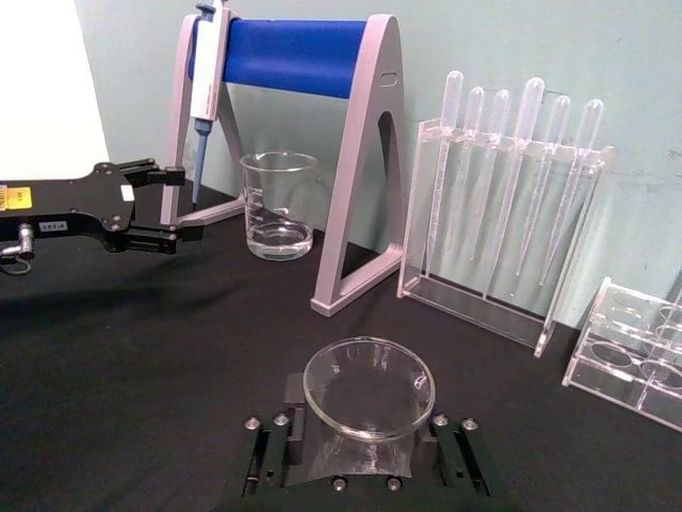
**Question:** How far does the camera sit from the point at (563, 106)? (Unit: centimetres)
**Answer:** 32.3 cm

**Question:** How far does the camera sit from the point at (562, 211)? (Unit: centimetres)
**Answer:** 38.9 cm

**Question:** How far does the camera sit from the point at (161, 298)? (Unit: centimetres)
**Answer:** 44.3 cm

